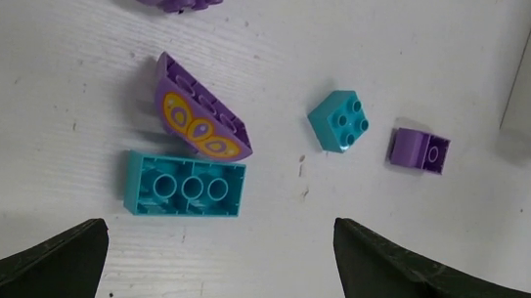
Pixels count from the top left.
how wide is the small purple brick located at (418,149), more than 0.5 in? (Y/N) Y
